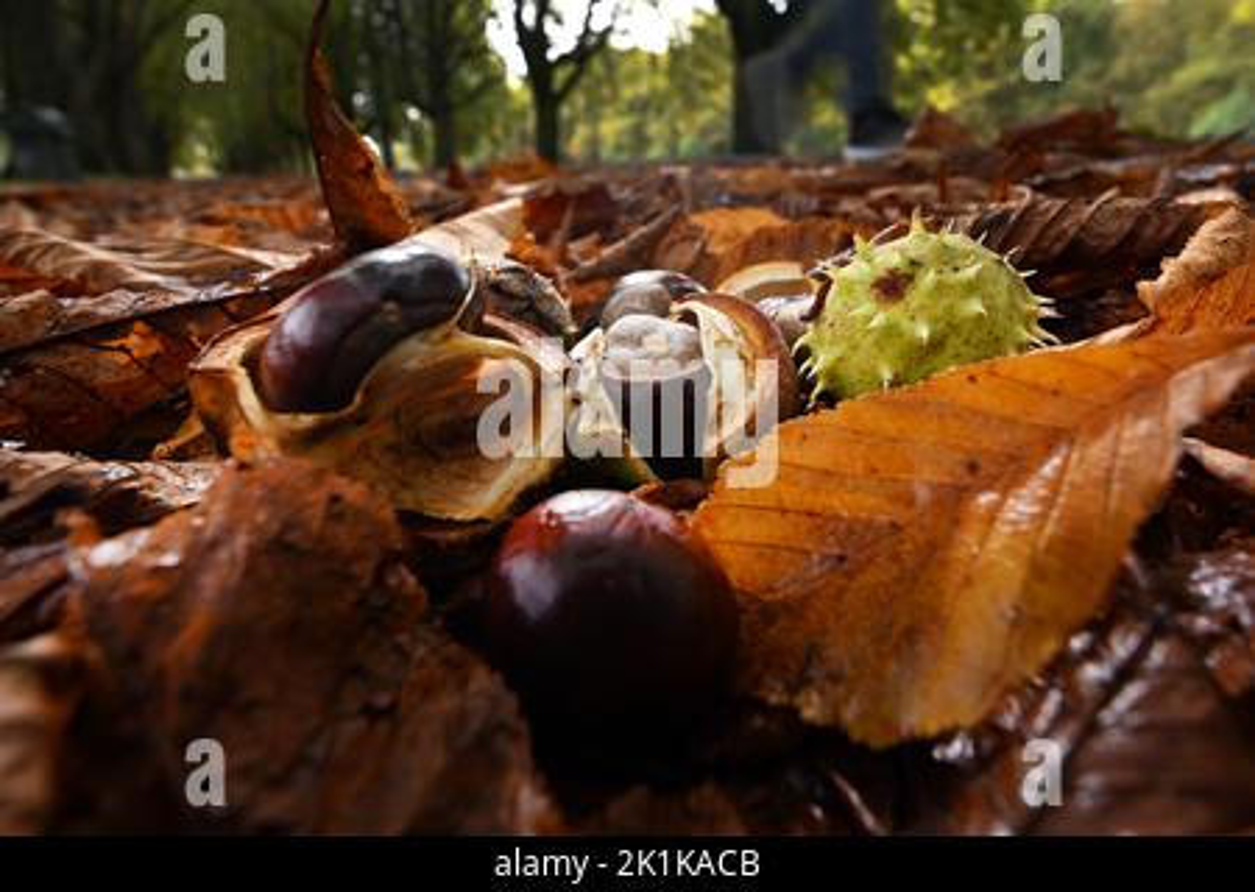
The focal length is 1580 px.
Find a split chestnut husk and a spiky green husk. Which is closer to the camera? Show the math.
Split chestnut husk: pixel (400, 408), depth ≈ 25.8 cm
Spiky green husk: pixel (916, 313), depth ≈ 30.3 cm
Depths: 25.8 < 30.3
Closer: split chestnut husk
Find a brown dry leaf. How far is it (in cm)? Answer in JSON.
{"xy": [297, 670], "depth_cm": 20.7}
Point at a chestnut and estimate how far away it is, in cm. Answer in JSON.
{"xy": [609, 614], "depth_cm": 21.3}
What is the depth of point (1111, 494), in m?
0.219
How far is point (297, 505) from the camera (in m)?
0.216
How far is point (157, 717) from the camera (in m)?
0.195
